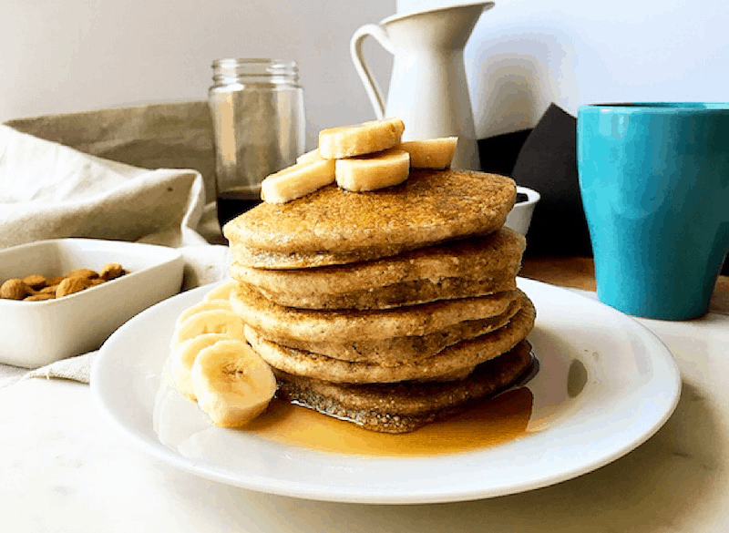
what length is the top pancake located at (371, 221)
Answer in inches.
4.3 in
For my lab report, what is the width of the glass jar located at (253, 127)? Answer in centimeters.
6.9 cm
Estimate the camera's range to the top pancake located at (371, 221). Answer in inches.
15.4 in
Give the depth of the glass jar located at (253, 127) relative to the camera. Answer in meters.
0.773 m
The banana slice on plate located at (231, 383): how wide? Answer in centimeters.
3.2 cm
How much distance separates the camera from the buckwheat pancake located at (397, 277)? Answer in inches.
15.4 in
